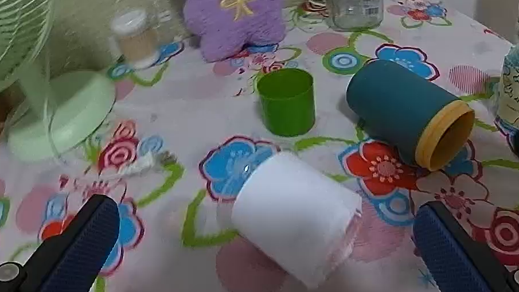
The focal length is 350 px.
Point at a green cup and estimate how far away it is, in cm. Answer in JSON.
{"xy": [288, 83], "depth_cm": 34.2}
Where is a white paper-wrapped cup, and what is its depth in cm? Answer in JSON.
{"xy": [301, 218], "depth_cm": 19.3}
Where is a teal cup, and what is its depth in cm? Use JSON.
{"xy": [400, 106], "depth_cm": 26.9}
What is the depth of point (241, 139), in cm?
33.9
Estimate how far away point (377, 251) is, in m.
0.224
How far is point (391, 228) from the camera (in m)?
0.236
